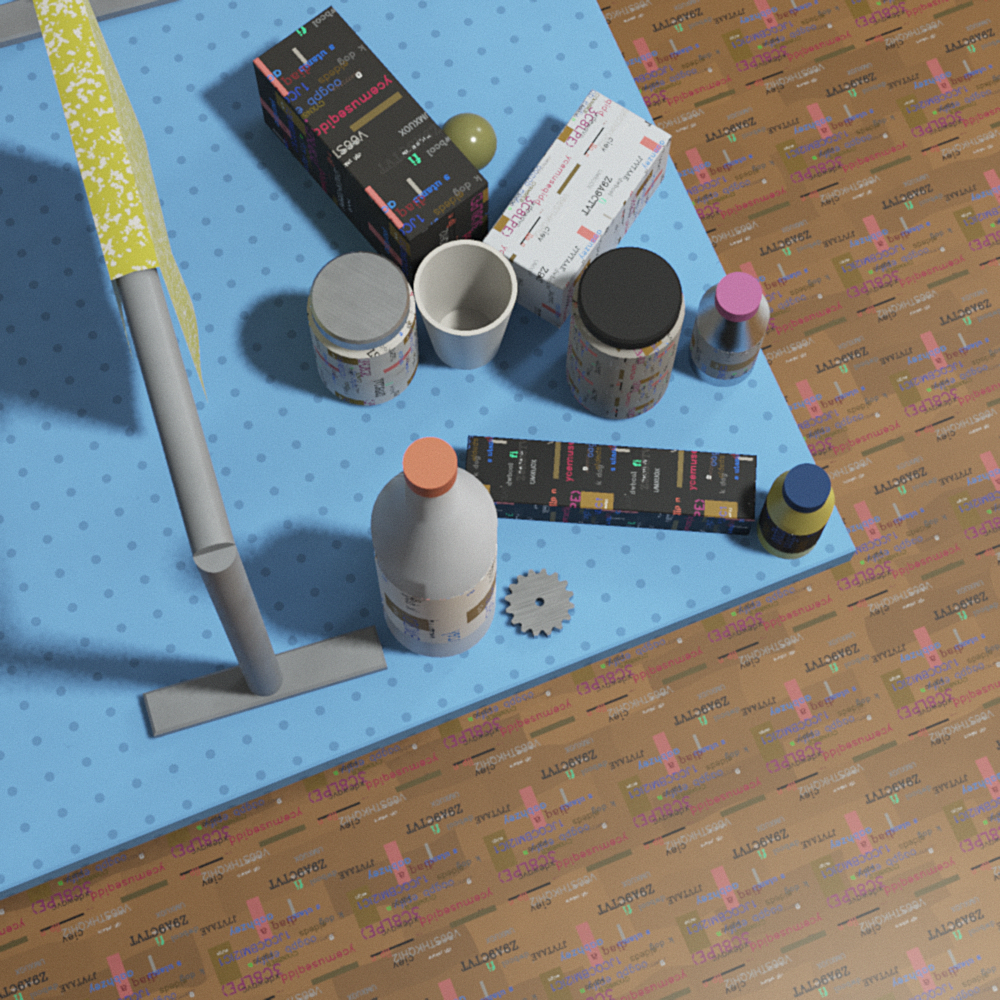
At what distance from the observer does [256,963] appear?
7.883 ft

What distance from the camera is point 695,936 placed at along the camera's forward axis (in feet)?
7.922

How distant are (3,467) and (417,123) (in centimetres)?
36.8

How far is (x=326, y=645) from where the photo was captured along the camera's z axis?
1.538 meters

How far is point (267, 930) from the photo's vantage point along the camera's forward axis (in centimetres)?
241.3

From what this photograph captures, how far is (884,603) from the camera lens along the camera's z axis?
8.281 feet

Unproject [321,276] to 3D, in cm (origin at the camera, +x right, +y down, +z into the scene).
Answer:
(-11.6, -14.5, 150.4)

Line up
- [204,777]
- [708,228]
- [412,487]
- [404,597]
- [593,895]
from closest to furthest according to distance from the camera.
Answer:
[412,487]
[404,597]
[204,777]
[593,895]
[708,228]

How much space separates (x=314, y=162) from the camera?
5.310ft

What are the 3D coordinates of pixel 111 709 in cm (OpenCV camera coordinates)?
(-25.8, 13.9, 153.7)

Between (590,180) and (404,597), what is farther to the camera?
(590,180)

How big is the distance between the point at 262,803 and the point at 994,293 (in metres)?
1.004

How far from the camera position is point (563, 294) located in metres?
1.563

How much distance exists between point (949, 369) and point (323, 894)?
909 mm

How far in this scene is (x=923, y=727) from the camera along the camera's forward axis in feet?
8.147

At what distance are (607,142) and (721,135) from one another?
1134 millimetres

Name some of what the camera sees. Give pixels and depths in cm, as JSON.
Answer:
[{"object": "jar", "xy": [624, 332], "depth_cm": 146.6}, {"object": "ball", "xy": [472, 137], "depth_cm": 161.8}]

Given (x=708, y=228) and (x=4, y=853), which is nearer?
(x=4, y=853)
